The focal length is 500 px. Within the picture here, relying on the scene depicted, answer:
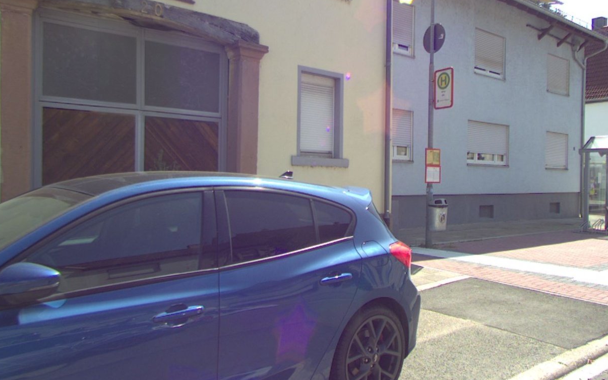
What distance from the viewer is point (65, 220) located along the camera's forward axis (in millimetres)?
2157

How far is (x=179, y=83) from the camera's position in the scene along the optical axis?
7.44 m

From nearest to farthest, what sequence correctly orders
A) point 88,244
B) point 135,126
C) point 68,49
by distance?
point 88,244 < point 68,49 < point 135,126

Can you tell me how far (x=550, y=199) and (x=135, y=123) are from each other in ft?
52.0

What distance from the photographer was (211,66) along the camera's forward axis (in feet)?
25.5

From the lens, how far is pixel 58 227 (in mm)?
2144

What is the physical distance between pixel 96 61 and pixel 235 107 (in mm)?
2079

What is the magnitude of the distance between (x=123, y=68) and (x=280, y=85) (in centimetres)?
249

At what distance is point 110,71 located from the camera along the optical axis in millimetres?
6831

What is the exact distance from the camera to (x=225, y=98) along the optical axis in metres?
7.91

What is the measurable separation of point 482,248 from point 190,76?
6441 mm

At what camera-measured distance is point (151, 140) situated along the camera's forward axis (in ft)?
23.6

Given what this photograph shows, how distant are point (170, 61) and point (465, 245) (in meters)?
6.84

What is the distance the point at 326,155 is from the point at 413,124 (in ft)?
16.6

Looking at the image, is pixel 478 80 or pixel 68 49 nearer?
pixel 68 49

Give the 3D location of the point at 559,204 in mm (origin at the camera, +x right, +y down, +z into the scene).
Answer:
(9693, 535, 19019)

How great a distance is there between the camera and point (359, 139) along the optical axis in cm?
948

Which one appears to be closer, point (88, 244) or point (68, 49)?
point (88, 244)

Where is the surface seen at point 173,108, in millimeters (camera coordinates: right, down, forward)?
(-1942, -1169, 7383)

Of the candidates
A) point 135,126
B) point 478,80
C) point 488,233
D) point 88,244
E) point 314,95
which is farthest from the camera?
point 478,80

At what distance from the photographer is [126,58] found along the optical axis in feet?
22.9

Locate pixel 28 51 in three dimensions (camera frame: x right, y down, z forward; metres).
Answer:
(-3.27, -1.59, 5.89)

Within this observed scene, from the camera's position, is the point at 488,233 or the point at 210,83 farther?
the point at 488,233
